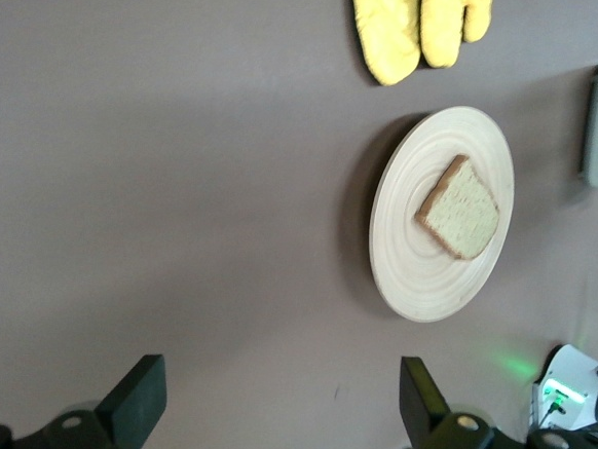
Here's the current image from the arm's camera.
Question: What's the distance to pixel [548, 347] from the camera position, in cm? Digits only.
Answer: 92.5

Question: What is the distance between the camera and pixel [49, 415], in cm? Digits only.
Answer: 34.7

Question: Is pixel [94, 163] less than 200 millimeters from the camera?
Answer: No

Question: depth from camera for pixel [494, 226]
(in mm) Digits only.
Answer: 609

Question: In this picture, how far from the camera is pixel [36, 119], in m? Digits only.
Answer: 0.304

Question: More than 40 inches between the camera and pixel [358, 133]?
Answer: No

